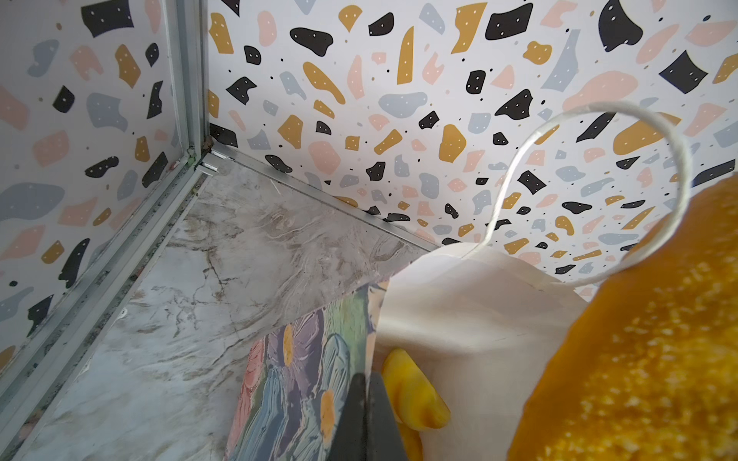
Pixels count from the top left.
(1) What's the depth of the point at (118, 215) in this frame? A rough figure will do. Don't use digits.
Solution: Thirty-three centimetres.
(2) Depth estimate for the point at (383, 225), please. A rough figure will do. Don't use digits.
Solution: Fifty-two centimetres.
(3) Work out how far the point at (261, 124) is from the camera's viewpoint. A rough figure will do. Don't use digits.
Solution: Forty-one centimetres.
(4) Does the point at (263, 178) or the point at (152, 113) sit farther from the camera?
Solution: The point at (263, 178).
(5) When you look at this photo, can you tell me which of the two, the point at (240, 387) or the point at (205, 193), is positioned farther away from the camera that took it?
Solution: The point at (205, 193).
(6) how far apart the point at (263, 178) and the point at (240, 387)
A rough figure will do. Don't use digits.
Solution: Twenty-nine centimetres.
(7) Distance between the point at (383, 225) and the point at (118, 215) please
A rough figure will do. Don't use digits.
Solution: Forty centimetres.
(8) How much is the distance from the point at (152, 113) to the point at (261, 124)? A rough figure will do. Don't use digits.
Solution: Fourteen centimetres.
